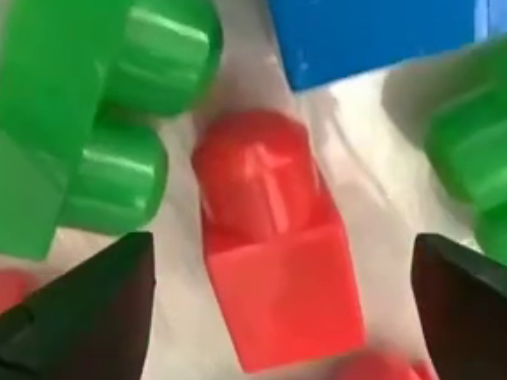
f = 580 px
How wide is the small red studded plastic brick, for grasping purposes? Reply in plain English. Answer: Maybe 0.031 m.
How far is the small red studded plastic brick from where the picture was taken? Reply in plain English. Answer: It's about 0.128 m away.
From the image, estimate how long the small red studded plastic brick really is. Reply in plain English. Answer: around 0.062 m
